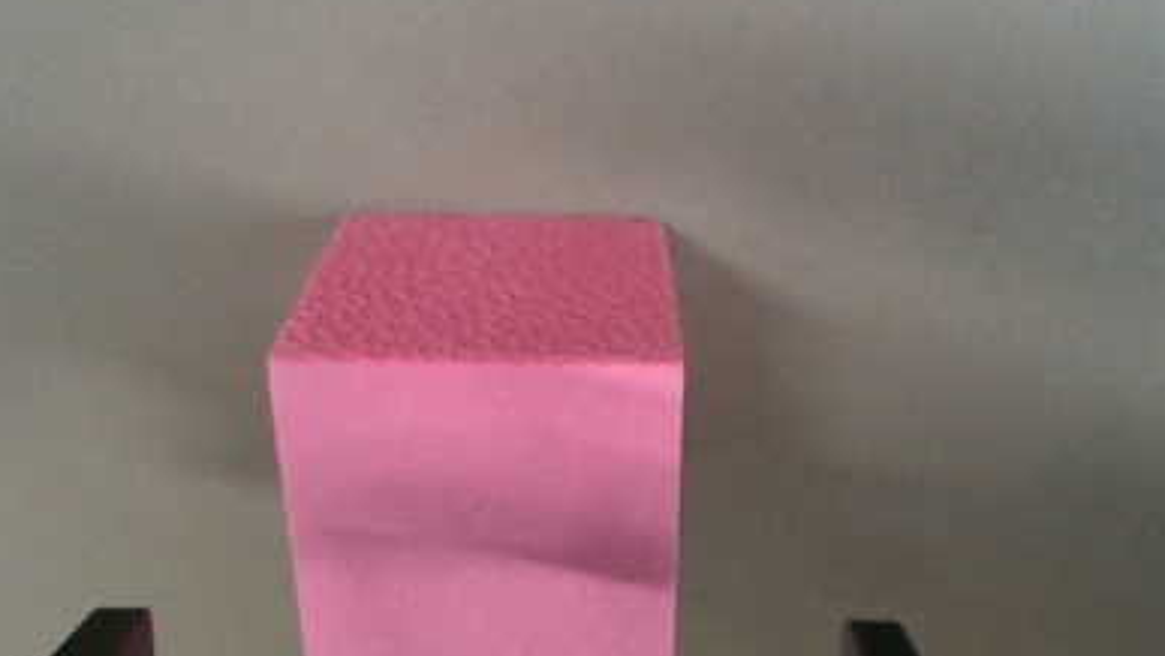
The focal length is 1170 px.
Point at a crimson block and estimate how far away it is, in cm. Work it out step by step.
Position in the image: (480, 449)
Edge pixels: (276, 444), (683, 452)
Size in the image = sqrt((683 - 276)^2 + (452 - 444)^2) = 407 px
Real size: about 6.0 cm
Depth = focal length * real size / size in the image = 1170 * 6.0 / 407 = 17.2 cm
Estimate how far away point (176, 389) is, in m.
0.237
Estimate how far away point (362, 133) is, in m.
0.215
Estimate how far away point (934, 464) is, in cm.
24.0
